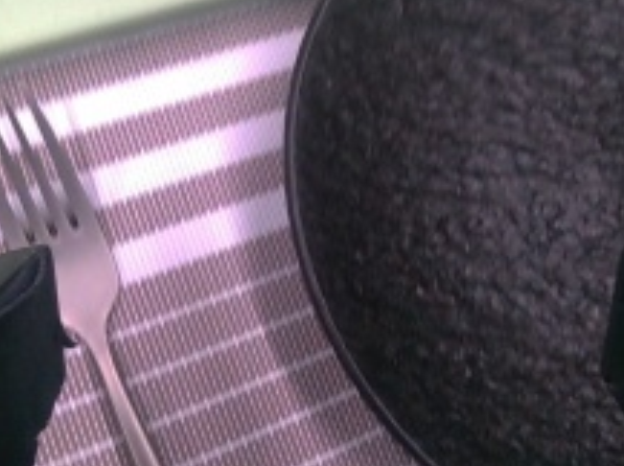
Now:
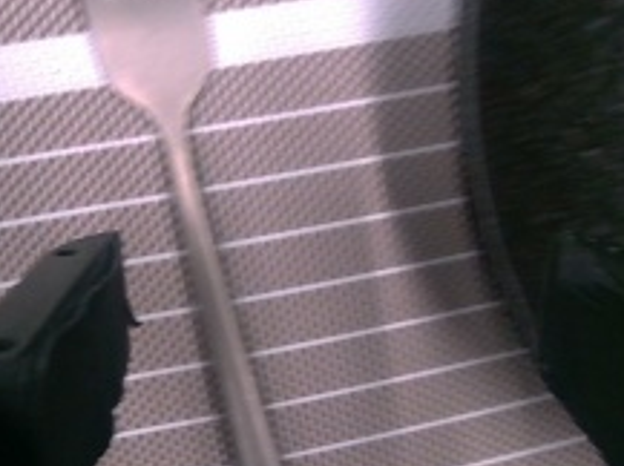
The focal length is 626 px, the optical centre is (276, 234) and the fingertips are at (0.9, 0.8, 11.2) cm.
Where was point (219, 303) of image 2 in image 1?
out of view
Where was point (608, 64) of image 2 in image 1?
[413, 226]
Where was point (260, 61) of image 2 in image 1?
[158, 273]
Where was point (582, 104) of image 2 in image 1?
[403, 257]
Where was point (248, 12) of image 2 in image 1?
[143, 240]
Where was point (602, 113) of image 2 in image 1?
[420, 260]
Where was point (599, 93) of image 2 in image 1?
[414, 246]
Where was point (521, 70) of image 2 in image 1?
[347, 243]
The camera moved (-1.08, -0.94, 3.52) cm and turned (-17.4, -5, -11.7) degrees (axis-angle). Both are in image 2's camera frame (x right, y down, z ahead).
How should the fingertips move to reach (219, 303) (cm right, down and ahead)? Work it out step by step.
Match in image 1: out of view, so can't triangulate
Estimated depth ≈ 13.6 cm
Right of the camera = (x - centre x) · depth / focal length = (219 - 276) · 13.6 / 626 = -1.2 cm
Down from the camera = (y - centre y) · depth / focal length = (303 - 234) · 13.6 / 626 = 1.5 cm
From the fingertips = (right, down, depth) - fingertips = (-1.2, 1.5, 13.6) - (0.9, 0.8, 11.2) = (-2.1, 0.7, 2.4) cm
Is that point where the fingertips would close? no
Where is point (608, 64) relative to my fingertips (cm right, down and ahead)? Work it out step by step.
Match in image 1: (413, 226)
Lens distortion: small
Without the rotation = (413, 226) rotated by (17.4, 5, 11.7) degrees = (498, 64)
Disparity in x = 498 - 608 = -110 px
Pixels from centre = 498 - 276 = 222 px
Depth = (focal length · move right - pixels from centre · move ahead) / disparity = (626 · (-1.08) - 222 · 3.52) / (-110) = (-676.08 - 781.44) / (-110) = -1457.52 / (-110) = 13.3 cm
Right of the camera = (x - centre x) · depth / focal length = (608 - 276) · 13.3 / 626 = 7.1 cm
Down from the camera = (y - centre y) · depth / focal length = (64 - 234) · 13.3 / 626 = -3.6 cm
From the fingertips = (right, down, depth) - fingertips = (7.1, -3.6, 13.3) - (0.9, 0.8, 11.2) = (6.2, -4.4, 2.1) cm
Is that point where the fingertips would close? no
